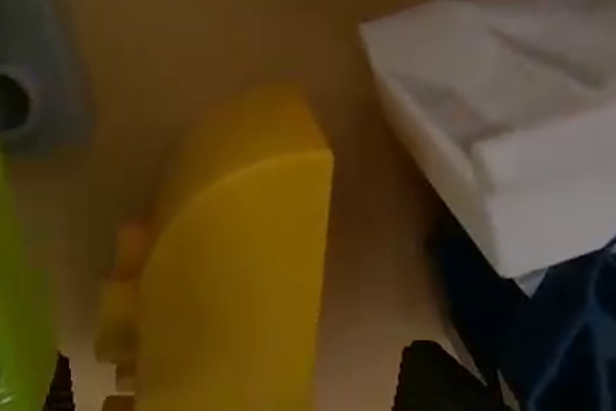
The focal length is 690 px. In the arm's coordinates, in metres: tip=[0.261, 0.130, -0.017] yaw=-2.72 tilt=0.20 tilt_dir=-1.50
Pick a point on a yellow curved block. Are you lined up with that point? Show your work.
Yellow curved block: at (239, 325)
Spot straight below the gripper: (238, 385)
Gap right in the image ≈ 0.000 m
Gap up in the image ≈ 0.017 m
Image right, in the arm's axes = (cos(yaw), sin(yaw)) = (cos(-2.72), sin(-2.72)) = (-0.912, -0.409)
Image up, in the arm's axes = (-sin(yaw), cos(yaw)) = (0.409, -0.912)
Move = gap right × image right + gap up × image up = 0.000 × (-0.912, -0.409) + 0.017 × (0.409, -0.912) = (0.007, -0.016) m
Goal = tip + move = (0.261, 0.130) + (0.007, -0.016) = (0.268, 0.114) m
Length of the move = √(0.007² + (-0.016)²) = 0.017 m
Lined up (within 0.02 m)? 0.017 < 0.02, so yes
